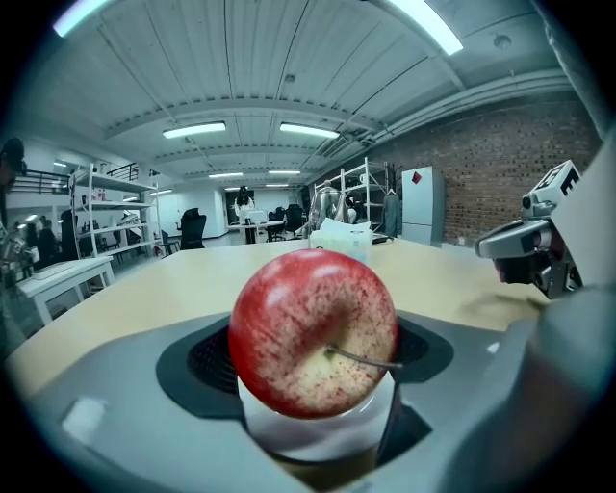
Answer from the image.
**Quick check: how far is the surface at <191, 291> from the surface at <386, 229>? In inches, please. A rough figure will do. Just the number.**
114

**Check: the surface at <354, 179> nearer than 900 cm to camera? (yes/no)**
yes

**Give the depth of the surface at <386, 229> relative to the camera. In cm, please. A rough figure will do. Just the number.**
257

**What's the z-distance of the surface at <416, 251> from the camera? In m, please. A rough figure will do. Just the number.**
0.40

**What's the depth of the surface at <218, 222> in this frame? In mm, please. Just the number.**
4815

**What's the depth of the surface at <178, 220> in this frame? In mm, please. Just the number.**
4193

